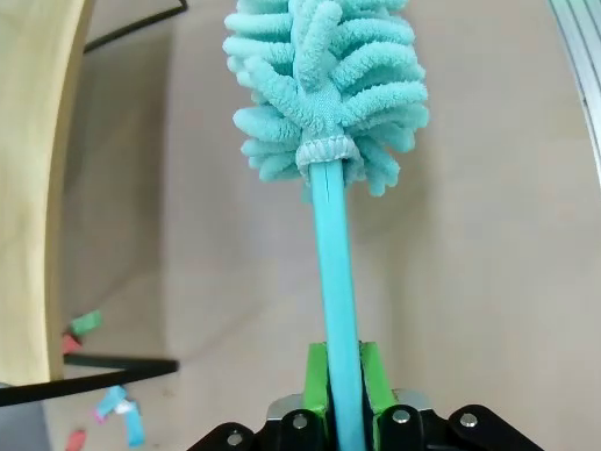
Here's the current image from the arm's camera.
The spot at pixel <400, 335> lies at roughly thirty-two centimetres from the camera.
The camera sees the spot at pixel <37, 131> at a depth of twenty-six centimetres.
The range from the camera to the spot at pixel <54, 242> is twenty-five centimetres.
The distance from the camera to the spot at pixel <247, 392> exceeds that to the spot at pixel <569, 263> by five centimetres.
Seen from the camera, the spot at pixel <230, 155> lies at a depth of forty centimetres.
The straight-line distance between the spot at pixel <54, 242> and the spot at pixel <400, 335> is twenty-seven centimetres.
